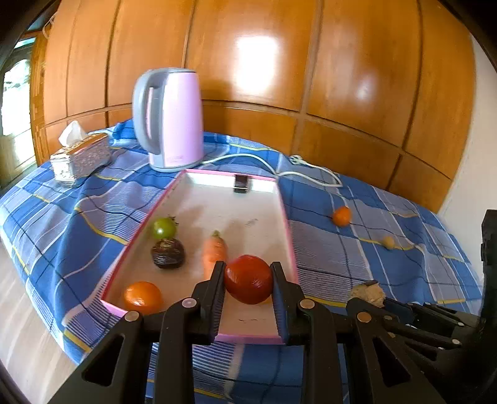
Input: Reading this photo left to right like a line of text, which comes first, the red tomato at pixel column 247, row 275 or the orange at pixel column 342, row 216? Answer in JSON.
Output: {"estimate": "the red tomato"}
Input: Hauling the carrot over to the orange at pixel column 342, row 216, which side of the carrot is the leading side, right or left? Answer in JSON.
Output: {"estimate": "right"}
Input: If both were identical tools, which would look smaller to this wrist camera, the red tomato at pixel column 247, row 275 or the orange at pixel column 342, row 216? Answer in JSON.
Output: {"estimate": "the orange"}
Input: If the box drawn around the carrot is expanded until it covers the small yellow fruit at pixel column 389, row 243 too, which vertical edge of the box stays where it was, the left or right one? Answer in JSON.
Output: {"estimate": "left"}
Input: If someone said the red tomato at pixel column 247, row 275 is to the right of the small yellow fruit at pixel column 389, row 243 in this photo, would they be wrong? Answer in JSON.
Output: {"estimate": "yes"}
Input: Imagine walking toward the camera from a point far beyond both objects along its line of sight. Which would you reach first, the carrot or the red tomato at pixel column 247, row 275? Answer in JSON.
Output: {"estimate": "the carrot"}
